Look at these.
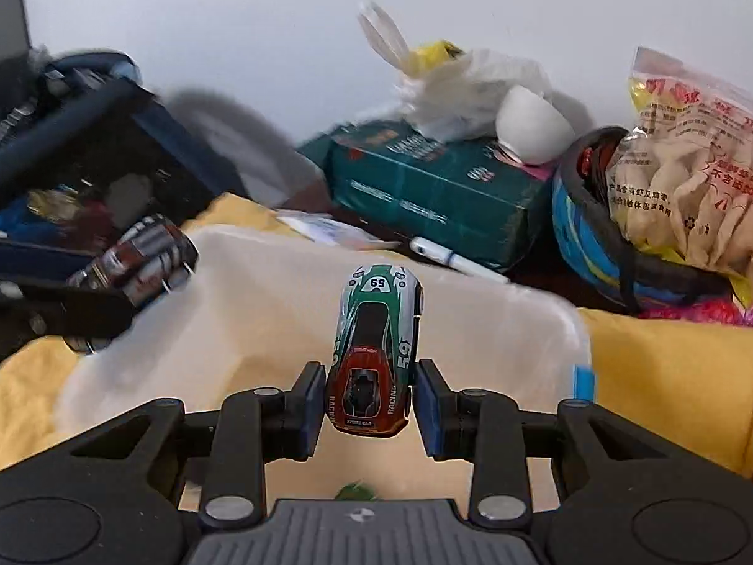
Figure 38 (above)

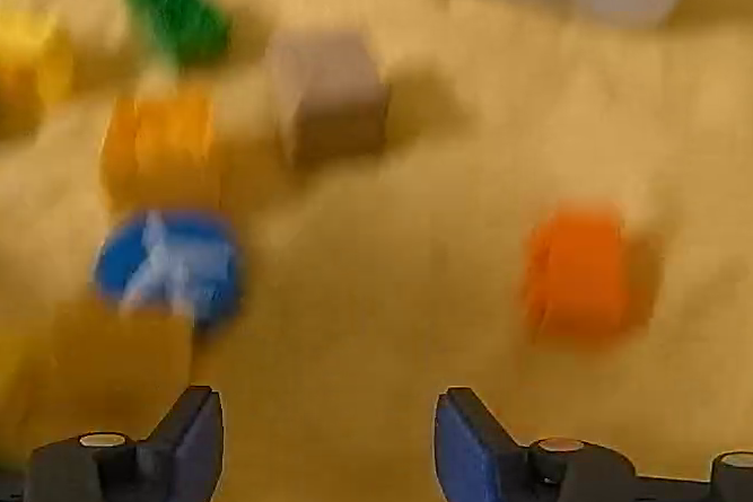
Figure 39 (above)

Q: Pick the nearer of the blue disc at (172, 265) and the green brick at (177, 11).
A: blue disc
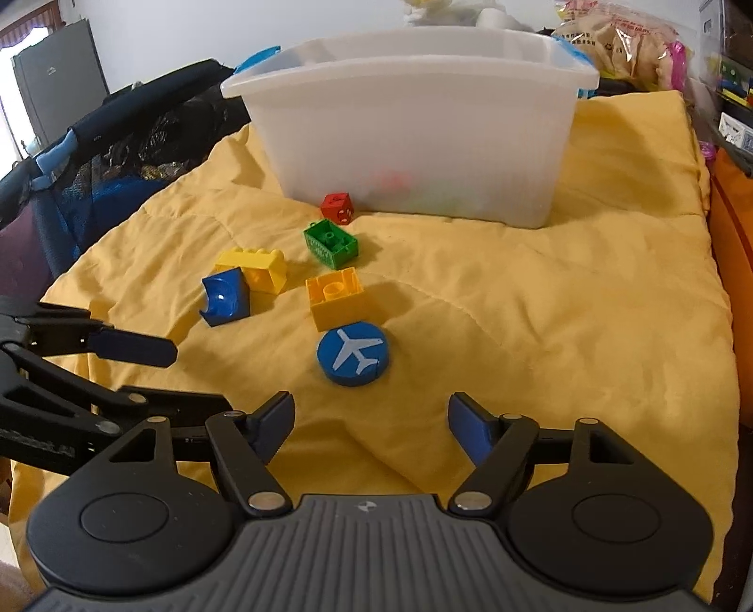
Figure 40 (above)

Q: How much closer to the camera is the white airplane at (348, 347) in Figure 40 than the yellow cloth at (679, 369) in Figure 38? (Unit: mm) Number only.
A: 112
